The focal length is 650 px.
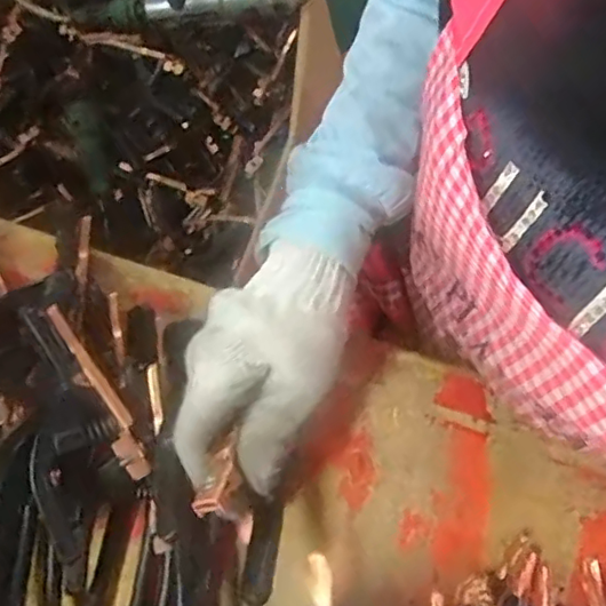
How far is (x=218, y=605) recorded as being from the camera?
1.158ft

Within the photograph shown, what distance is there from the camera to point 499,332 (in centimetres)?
31.0

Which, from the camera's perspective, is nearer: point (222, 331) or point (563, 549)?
point (222, 331)

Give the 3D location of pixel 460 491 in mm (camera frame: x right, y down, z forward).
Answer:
(88, 104, 369)

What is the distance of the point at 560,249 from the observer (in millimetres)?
242

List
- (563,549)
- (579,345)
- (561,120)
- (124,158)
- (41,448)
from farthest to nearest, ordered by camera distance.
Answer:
(124,158), (563,549), (41,448), (579,345), (561,120)

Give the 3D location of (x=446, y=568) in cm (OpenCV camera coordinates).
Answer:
(7.7, 14.2, 35.8)

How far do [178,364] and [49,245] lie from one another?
12.2 centimetres

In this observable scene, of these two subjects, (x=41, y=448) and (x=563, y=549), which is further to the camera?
(x=563, y=549)

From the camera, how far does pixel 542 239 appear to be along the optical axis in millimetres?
247

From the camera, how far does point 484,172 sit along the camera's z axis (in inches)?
10.17

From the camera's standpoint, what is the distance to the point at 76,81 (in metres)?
0.652

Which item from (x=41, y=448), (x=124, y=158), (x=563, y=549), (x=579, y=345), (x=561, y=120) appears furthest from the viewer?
(x=124, y=158)

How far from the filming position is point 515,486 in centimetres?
36.9

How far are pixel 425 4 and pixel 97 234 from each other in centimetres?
41.8

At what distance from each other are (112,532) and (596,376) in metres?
0.260

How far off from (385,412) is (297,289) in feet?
0.335

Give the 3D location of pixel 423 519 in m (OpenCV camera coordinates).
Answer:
(0.066, 0.118, 0.365)

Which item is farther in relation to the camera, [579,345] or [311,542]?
[311,542]

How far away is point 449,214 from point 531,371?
79 millimetres

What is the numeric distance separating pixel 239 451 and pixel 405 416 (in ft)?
0.364

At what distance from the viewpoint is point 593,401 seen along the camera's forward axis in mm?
254

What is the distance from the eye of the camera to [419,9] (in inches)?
13.69
